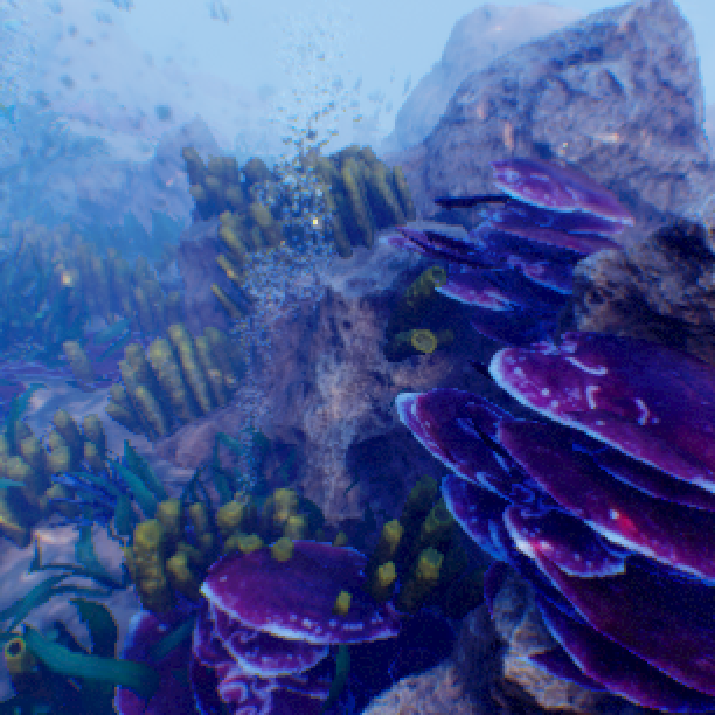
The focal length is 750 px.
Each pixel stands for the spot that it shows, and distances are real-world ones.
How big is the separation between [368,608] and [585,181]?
254 centimetres

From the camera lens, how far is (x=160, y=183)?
16461mm

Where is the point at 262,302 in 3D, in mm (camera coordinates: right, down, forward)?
(-691, -399, 5779)

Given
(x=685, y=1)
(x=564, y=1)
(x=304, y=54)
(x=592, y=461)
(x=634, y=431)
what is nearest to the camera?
(x=634, y=431)

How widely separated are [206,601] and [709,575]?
275cm

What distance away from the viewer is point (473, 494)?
118 inches

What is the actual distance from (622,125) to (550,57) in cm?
118

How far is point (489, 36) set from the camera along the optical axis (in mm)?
15366

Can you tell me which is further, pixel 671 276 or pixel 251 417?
pixel 251 417

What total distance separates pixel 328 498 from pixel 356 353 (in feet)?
2.96

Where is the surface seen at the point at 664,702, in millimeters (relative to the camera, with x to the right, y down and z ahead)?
(972, 1088, 2227)

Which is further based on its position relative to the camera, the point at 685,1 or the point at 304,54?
the point at 685,1

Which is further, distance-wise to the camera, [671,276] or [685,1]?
[685,1]

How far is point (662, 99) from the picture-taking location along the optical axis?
600 centimetres

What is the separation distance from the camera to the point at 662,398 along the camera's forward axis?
2.39 metres

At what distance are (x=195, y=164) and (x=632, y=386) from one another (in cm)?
581

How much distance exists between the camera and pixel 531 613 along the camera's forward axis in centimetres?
260

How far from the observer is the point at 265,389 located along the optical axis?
18.4 feet

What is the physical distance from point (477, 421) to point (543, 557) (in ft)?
3.12

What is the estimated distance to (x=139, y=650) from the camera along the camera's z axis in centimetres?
400

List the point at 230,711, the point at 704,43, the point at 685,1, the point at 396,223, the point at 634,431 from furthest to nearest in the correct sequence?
1. the point at 704,43
2. the point at 685,1
3. the point at 396,223
4. the point at 230,711
5. the point at 634,431

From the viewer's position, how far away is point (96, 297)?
883 cm

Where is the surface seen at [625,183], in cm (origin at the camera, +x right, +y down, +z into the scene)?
(216, -138, 590)
